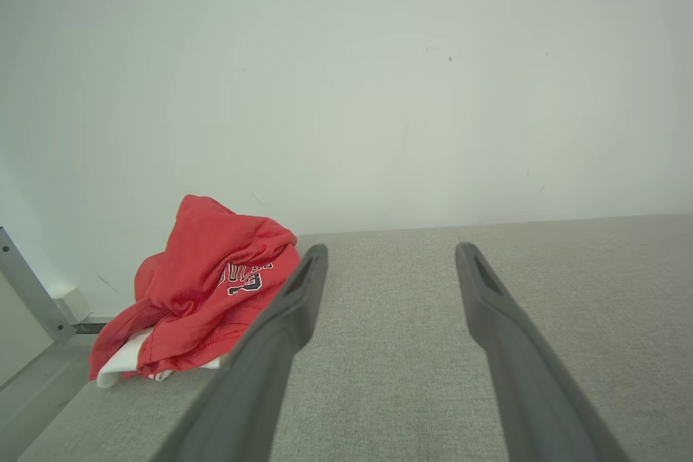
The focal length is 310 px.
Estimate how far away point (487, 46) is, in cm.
52.1
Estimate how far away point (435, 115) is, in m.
0.57
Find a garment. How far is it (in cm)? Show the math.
Position in the image: (211, 281)
Opposite edges: (147, 376), (250, 216)
Size in the image = √((250 - 147)² + (376 - 216)²) = 190 px
Actual size ≈ 17.3 cm
Distance from the camera = focal length · actual size / size in the image = 310 · 17.3 / 190 = 28.2 cm
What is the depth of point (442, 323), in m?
0.29
